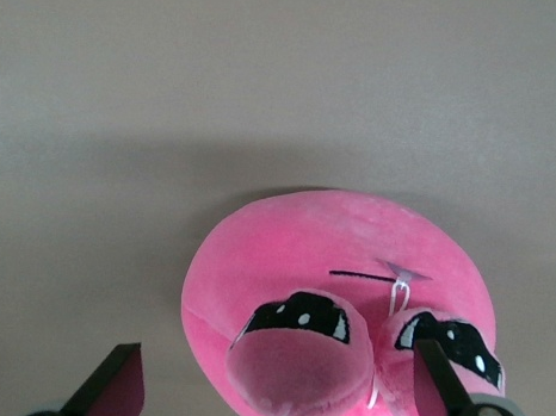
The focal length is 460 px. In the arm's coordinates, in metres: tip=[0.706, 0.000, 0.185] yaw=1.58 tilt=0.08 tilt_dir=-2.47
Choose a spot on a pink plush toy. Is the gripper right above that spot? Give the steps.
Pink plush toy: pixel (313, 290)
Spot straight below the gripper: (288, 314)
Gap right in the picture ≈ 0.010 m
Gap up in the picture ≈ 0.005 m
Picture right, in the arm's axes = (cos(yaw), sin(yaw)) = (cos(1.58), sin(1.58)) = (-0.009, 1.000)
Picture up, in the arm's axes = (-sin(yaw), cos(yaw)) = (-1.000, -0.009)
Move = gap right × picture right + gap up × picture up = 0.010 × (-0.009, 1.000) + 0.005 × (-1.000, -0.009) = (-0.005, 0.010) m
Target = tip + move = (0.706, 0.000) + (-0.005, 0.010) = (0.701, 0.010) m
Distance to move = √((-0.005)² + 0.010²) = 0.011 m
Lined up (within 0.02 m)? 0.011 < 0.02, so yes
